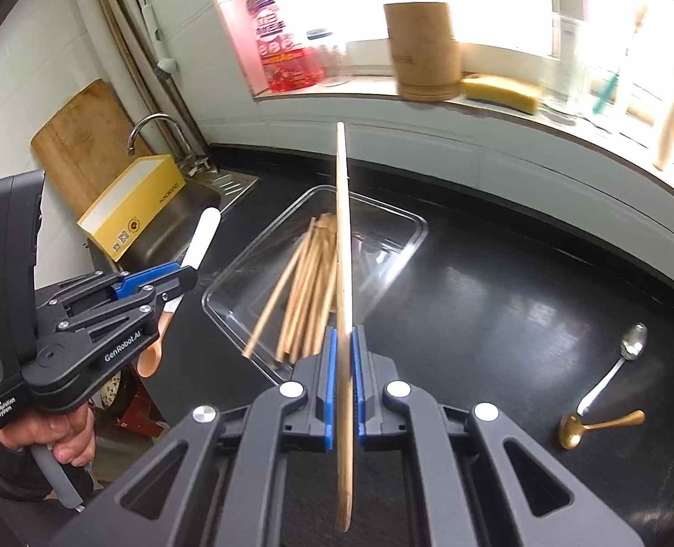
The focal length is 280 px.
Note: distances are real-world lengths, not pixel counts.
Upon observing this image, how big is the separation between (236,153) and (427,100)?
55.0cm

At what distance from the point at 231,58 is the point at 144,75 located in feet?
1.577

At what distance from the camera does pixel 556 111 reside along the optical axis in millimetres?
219

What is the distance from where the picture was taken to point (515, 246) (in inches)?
13.54

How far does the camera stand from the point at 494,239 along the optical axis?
1.180 feet

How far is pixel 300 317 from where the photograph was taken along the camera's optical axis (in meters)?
0.353

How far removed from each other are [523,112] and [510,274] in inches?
8.42

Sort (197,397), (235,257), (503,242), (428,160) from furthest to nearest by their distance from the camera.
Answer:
(235,257) > (428,160) > (503,242) > (197,397)

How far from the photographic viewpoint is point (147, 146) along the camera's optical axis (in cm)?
74.8

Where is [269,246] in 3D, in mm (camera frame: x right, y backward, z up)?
(-102, -416, 40)

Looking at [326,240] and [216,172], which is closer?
[326,240]

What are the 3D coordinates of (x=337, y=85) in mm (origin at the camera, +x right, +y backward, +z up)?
(-2, -397, 316)

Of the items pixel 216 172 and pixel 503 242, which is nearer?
pixel 503 242

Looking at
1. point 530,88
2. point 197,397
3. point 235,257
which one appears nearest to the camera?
point 530,88

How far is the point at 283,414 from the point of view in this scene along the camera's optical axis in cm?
7.0

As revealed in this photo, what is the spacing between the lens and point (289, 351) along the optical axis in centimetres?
32.5

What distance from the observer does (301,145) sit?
532mm

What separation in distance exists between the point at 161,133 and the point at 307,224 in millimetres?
797

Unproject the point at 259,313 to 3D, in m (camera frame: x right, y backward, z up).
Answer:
(-0.108, -0.376, -0.056)

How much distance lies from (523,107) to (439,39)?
0.422 ft

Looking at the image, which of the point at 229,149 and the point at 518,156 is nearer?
the point at 518,156

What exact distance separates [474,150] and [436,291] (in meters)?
0.201

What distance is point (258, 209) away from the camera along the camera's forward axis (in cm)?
52.5
